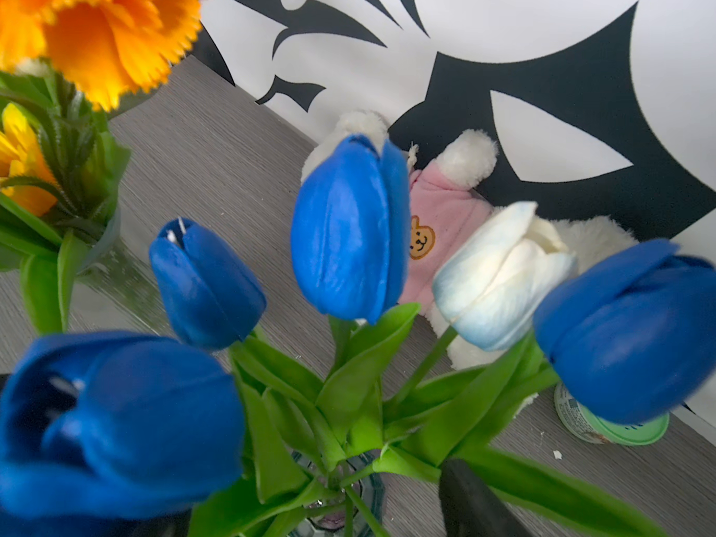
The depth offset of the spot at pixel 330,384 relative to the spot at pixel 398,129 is -0.27 m.
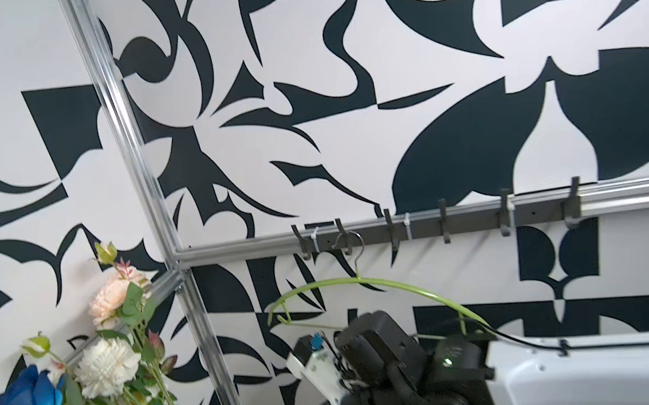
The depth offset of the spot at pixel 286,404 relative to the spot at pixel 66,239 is 0.28 m.
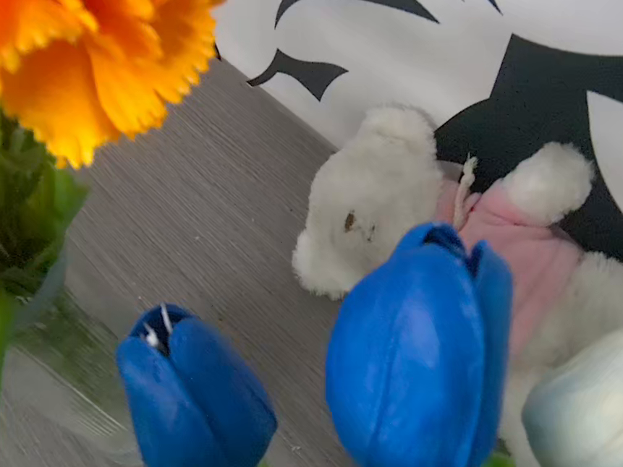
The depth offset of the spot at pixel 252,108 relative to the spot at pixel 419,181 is 0.21 m.
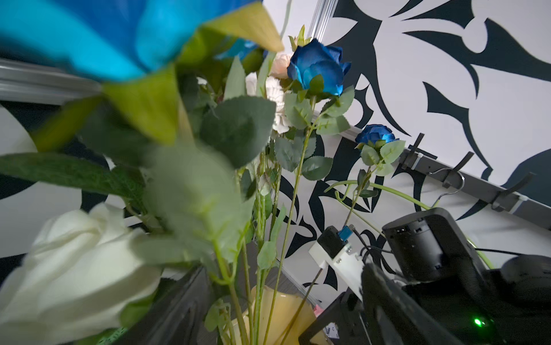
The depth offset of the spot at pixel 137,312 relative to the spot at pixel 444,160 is -0.31 m.
